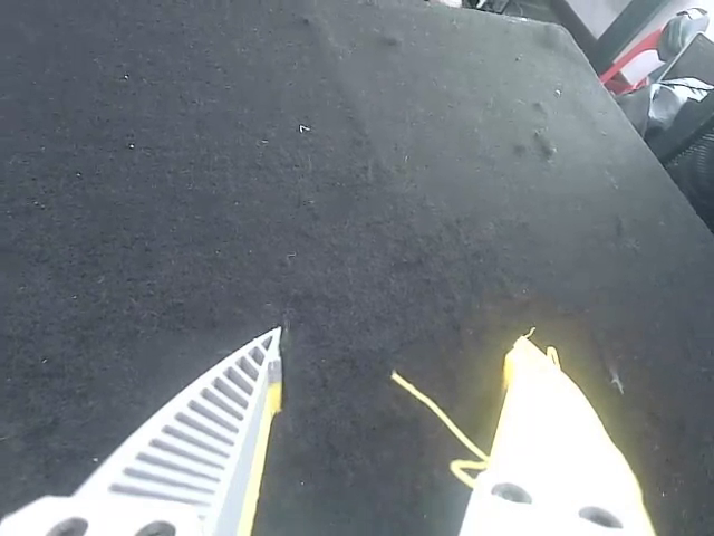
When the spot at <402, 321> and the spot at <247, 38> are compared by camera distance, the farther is the spot at <247, 38>.
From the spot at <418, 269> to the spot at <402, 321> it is 3.6 cm.
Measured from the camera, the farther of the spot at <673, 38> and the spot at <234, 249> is the spot at <673, 38>.
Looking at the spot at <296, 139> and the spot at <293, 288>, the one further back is the spot at <296, 139>.
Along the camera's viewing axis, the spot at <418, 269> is 28.3 cm out.
